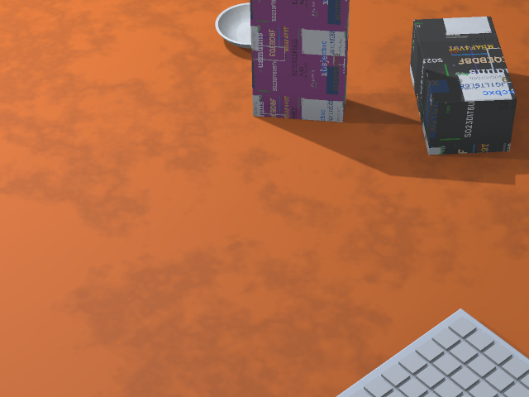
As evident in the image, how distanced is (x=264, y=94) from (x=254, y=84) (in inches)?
0.58

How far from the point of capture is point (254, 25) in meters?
1.214

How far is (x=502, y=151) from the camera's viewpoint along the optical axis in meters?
1.242

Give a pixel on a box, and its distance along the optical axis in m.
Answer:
[461, 86], 1.213 m

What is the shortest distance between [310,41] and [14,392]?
0.426 metres

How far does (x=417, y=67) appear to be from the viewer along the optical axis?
1.281m

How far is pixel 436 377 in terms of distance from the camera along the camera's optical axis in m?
1.017

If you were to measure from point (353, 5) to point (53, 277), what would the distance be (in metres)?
0.497

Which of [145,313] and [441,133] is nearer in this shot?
[145,313]

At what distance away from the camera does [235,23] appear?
4.581 feet

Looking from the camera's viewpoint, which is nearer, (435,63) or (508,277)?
(508,277)

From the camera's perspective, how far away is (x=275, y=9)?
1199 millimetres

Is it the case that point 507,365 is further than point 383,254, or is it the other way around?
point 383,254

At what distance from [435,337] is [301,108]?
31.7 centimetres

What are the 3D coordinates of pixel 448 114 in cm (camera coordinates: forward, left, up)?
(120.7, -17.0, 7.8)

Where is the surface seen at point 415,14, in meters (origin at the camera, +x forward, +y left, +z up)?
(1.413, -0.163, 0.199)

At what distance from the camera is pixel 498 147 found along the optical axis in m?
1.237

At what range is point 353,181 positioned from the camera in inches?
47.78
